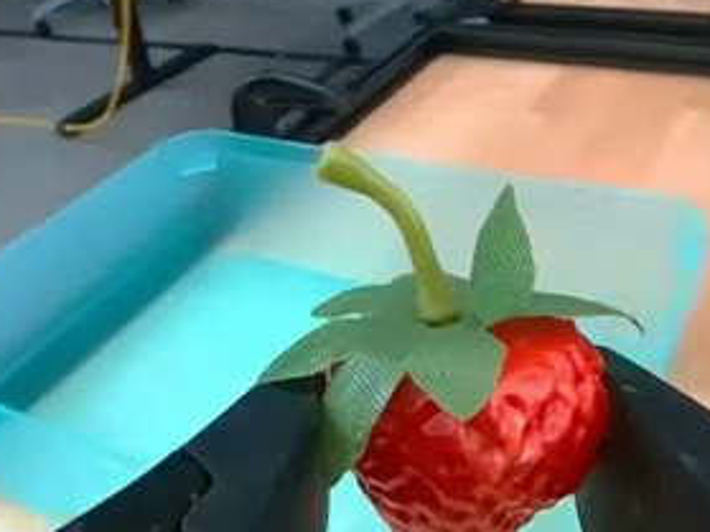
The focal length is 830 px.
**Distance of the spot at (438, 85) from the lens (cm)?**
59.0

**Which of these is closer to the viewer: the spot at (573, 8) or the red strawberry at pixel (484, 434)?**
red strawberry at pixel (484, 434)

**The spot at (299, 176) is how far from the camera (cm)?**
39.0

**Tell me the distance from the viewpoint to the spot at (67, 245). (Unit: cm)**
36.4

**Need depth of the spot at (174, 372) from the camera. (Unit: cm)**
36.1

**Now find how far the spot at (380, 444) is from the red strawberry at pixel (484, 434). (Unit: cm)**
1.2

